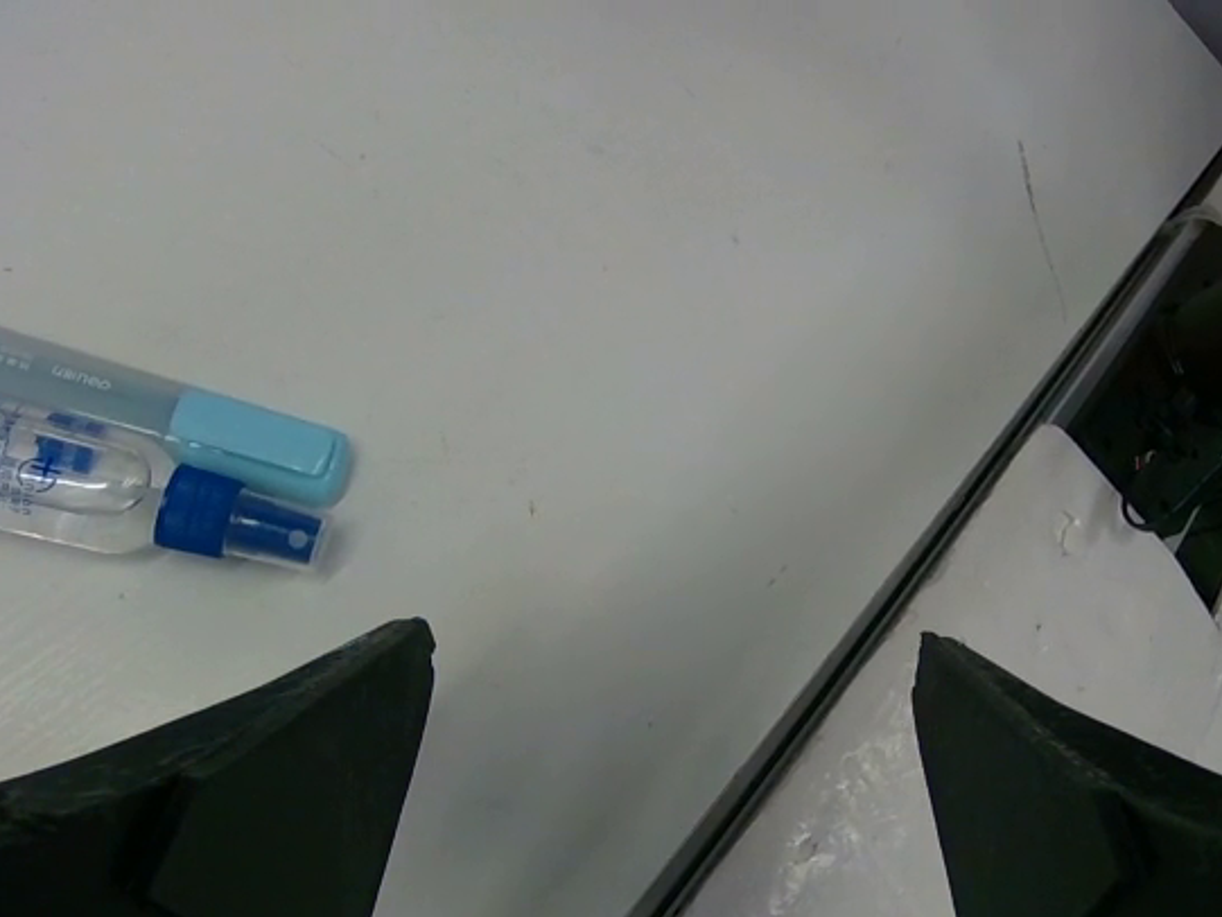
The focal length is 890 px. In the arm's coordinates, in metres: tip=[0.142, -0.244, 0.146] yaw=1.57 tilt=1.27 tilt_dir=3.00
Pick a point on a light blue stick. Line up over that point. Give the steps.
Light blue stick: pixel (263, 439)
Where the gripper would land: (499, 747)
Offset right in the image ≈ -0.077 m
Offset up in the image ≈ 0.077 m
Image right, in the arm's axes = (cos(yaw), sin(yaw)) = (cos(1.57), sin(1.57)) = (0.001, 1.000)
Image up, in the arm's axes = (-sin(yaw), cos(yaw)) = (-1.000, 0.001)
Move = offset right · image right + offset up · image up = -0.077 · (0.001, 1.000) + 0.077 · (-1.000, 0.001) = (-0.077, -0.077) m
New position = tip + move = (0.142, -0.244) + (-0.077, -0.077) = (0.065, -0.321) m
Distance to move = √((-0.077)² + (-0.077)²) = 0.109 m
Lined up before the move (within 0.02 m)? 0.109 ≥ 0.02, so no
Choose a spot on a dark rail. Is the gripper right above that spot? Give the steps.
Dark rail: pixel (884, 610)
Where the gripper would land: (499, 747)
Offset right in the image ≈ 0.141 m
Offset up in the image ≈ 0.060 m
Image right, in the arm's axes = (cos(yaw), sin(yaw)) = (cos(1.57), sin(1.57)) = (0.001, 1.000)
Image up, in the arm's axes = (-sin(yaw), cos(yaw)) = (-1.000, 0.001)
Move = offset right · image right + offset up · image up = 0.141 · (0.001, 1.000) + 0.060 · (-1.000, 0.001) = (-0.060, 0.141) m
New position = tip + move = (0.142, -0.244) + (-0.060, 0.141) = (0.082, -0.103) m
Distance to move = √((-0.060)² + 0.141²) = 0.153 m
Lined up (within 0.02 m)? 0.153 ≥ 0.02, so no
